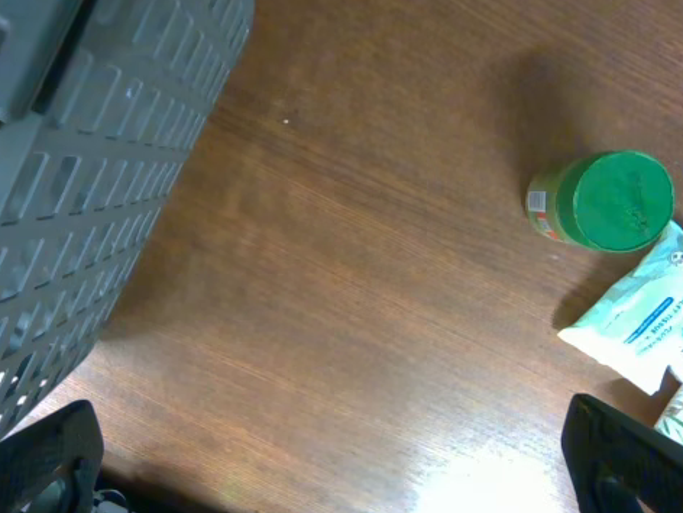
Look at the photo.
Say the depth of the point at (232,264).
The point at (232,264) sits about 39.1 cm away.
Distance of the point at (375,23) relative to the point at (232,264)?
Best guess: 22.3 cm.
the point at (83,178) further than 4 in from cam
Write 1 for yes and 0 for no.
1
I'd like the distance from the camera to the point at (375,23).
Roughly 36.6 cm.
